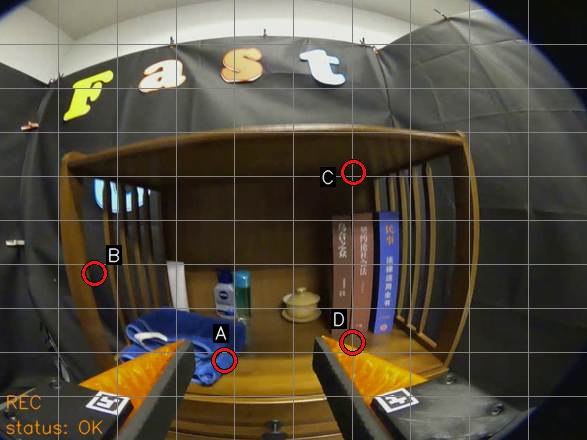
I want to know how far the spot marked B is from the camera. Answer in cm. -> Its depth is about 83.1cm.
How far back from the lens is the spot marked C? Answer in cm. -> It's roughly 54.4cm from the lens.
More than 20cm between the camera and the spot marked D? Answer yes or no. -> Yes.
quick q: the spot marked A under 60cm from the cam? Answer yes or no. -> Yes.
